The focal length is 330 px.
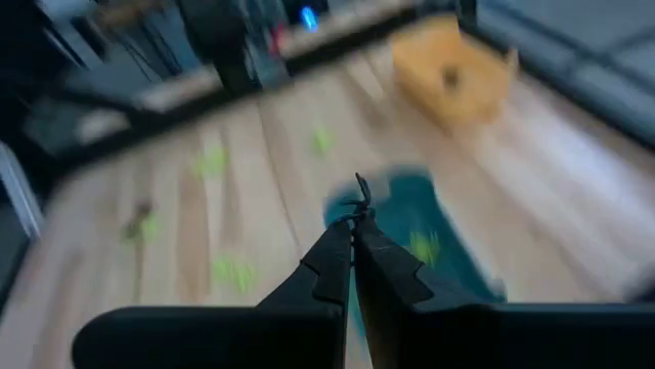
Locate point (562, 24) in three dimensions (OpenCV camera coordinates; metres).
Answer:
(1.310, -0.871, 1.824)

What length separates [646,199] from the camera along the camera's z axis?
285 millimetres

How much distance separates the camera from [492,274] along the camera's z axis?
0.923ft

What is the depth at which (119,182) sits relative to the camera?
52.7cm

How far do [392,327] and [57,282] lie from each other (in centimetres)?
50.9

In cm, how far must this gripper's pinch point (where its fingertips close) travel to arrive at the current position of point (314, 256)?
3.3

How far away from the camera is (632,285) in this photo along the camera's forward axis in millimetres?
248

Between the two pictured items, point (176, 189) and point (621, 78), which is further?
point (621, 78)

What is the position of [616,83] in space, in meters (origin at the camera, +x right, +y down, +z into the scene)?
(1.275, -0.429, 1.444)

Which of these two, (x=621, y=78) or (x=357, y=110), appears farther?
(x=621, y=78)

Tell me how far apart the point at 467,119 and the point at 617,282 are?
21.8cm

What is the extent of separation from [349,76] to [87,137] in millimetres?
497

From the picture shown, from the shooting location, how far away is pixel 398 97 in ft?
1.535

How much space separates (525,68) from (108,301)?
0.578 meters

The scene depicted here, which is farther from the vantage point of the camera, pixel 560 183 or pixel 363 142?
pixel 363 142

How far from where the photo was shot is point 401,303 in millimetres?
61

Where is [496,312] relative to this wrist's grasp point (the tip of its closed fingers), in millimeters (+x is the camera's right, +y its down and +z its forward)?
(8, -4, -73)

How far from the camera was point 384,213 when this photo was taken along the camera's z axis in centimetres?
33.5

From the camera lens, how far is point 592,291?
252 mm

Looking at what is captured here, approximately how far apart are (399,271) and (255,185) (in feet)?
1.243

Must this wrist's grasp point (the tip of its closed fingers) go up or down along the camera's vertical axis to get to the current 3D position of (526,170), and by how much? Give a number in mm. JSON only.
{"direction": "up", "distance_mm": 30}

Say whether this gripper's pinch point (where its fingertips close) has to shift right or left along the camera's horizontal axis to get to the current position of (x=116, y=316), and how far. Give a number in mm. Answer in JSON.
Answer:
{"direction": "left", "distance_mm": 33}

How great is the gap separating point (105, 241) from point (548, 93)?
592 millimetres

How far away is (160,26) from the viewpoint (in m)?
1.480

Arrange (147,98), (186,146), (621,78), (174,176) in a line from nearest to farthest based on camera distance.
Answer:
(174,176), (186,146), (147,98), (621,78)

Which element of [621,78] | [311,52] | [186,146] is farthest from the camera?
[621,78]

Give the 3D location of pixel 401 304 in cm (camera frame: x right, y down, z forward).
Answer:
(1.4, 2.3, 6.1)
